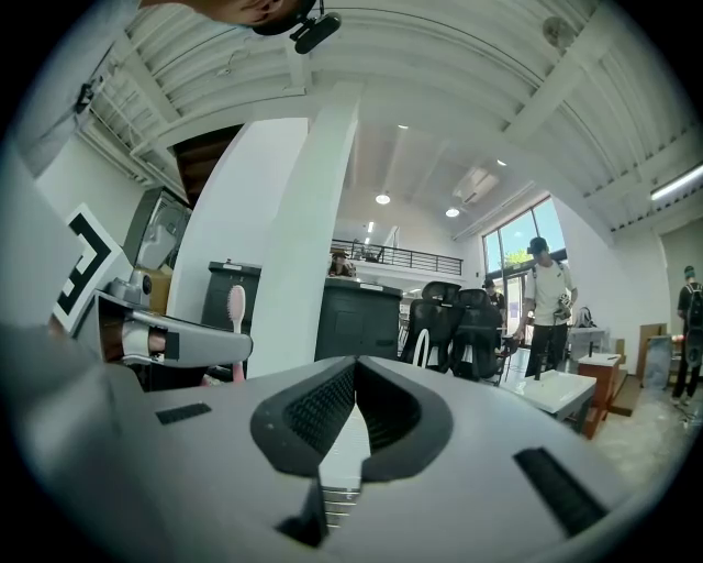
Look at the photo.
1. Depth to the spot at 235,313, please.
13.6 cm
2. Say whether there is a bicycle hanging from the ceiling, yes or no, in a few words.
No, there isn't.
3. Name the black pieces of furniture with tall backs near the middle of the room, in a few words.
Office chairs
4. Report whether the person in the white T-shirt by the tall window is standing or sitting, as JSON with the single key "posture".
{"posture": "standing"}
